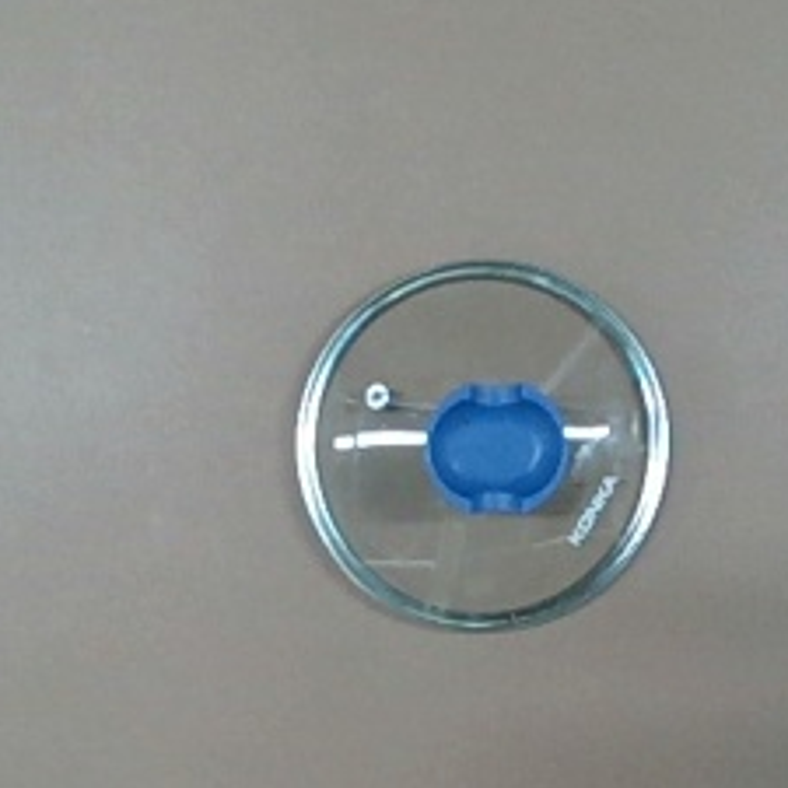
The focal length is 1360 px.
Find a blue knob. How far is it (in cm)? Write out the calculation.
Position in the image: (495, 436)
Endpoints: (429, 448), (565, 448)
Size in the image = 565 - 429 = 136 px
True size: about 5.9 cm
Depth = focal length * true size / size in the image = 1360 * 5.9 / 136 = 59.0 cm
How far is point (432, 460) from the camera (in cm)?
58.4
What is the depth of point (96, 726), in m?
0.644
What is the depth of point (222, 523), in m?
0.639
